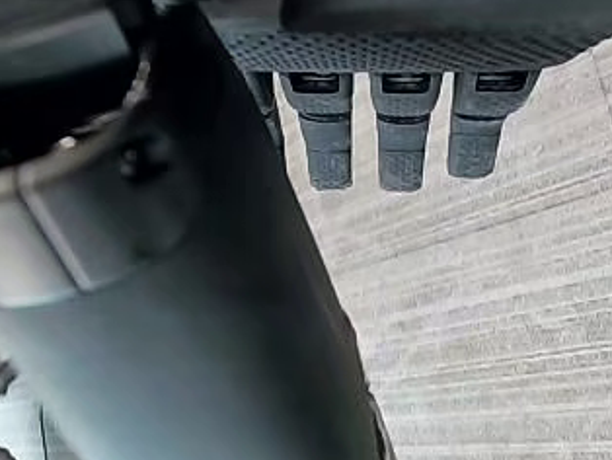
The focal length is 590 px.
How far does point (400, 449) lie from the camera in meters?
0.860

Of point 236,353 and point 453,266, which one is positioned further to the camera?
point 453,266

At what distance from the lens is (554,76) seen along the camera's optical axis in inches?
24.36

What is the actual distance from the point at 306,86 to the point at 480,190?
0.621 metres

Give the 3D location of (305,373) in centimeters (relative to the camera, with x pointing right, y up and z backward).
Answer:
(0.0, -1.5, -6.2)

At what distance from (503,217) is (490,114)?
23.12 inches

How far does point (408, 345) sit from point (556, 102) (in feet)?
1.271

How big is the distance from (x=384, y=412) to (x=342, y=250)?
0.825 ft

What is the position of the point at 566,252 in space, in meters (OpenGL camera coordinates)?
(0.296, -0.026, -0.646)

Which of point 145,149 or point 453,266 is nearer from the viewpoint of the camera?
point 145,149

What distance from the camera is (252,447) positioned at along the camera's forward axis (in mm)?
61

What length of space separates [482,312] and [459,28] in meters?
0.709

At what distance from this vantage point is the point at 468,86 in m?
0.123

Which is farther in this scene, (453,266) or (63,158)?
(453,266)

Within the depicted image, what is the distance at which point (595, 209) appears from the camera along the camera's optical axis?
2.013 ft

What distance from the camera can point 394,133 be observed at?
0.519ft

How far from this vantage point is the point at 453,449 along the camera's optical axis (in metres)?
0.796

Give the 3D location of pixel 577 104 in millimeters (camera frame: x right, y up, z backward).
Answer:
(290, 134, -607)

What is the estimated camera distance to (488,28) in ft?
0.226

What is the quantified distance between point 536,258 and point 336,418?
66.2 centimetres

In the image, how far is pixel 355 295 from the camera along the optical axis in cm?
88.1
